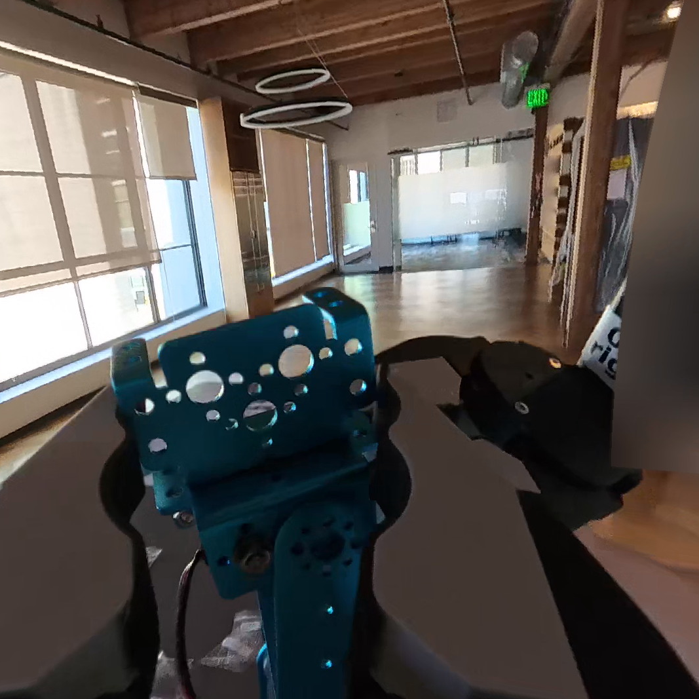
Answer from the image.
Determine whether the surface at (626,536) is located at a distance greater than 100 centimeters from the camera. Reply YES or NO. YES
